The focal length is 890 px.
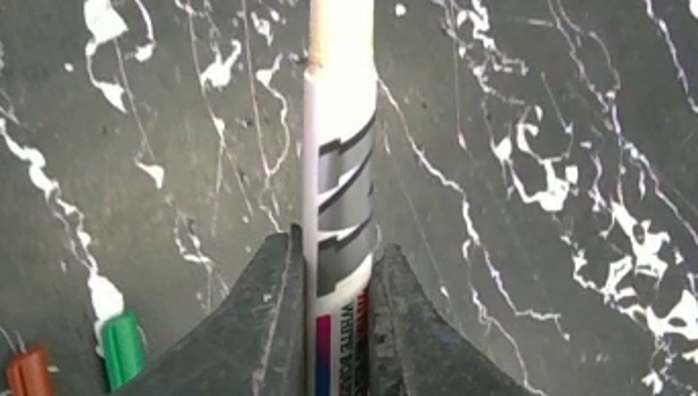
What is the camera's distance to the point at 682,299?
0.395 metres

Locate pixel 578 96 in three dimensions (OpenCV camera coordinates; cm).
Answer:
(10.2, -4.5, 38.9)

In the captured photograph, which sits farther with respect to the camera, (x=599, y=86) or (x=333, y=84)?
(x=599, y=86)

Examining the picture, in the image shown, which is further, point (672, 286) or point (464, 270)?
point (672, 286)

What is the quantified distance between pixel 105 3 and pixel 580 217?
216 millimetres

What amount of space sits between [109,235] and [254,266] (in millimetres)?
216

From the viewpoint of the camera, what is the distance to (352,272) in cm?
12.7

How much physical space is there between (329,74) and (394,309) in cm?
3.1

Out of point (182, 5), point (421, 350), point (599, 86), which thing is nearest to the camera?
point (421, 350)

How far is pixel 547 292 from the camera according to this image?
0.376 m

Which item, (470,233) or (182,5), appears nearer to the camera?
(182,5)

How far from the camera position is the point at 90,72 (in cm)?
33.0

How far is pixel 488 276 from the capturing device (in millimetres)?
369

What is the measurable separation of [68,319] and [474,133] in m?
0.177

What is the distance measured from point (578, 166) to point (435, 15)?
91mm

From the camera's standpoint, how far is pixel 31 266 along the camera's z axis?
1.042ft

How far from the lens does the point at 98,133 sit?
329mm

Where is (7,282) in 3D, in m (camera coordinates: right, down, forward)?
(-0.121, 0.030, 0.315)

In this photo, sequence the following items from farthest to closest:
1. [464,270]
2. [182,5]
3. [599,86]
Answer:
[599,86], [464,270], [182,5]

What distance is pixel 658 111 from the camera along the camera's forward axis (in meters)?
0.401

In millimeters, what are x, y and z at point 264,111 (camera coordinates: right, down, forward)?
(-33, -35, 348)

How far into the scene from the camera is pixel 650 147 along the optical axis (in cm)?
39.8

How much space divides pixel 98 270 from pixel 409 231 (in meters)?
0.122
